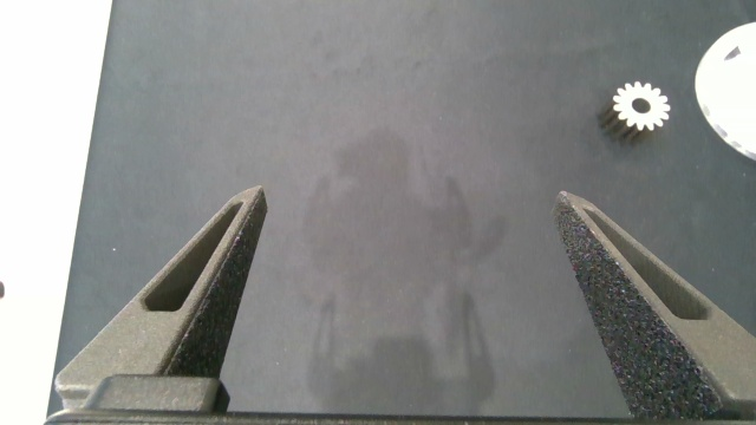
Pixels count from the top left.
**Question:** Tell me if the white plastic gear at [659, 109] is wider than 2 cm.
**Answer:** yep

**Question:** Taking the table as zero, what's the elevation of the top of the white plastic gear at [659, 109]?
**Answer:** roughly 2.7 cm

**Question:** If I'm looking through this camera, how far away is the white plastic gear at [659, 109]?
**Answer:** roughly 30.0 cm

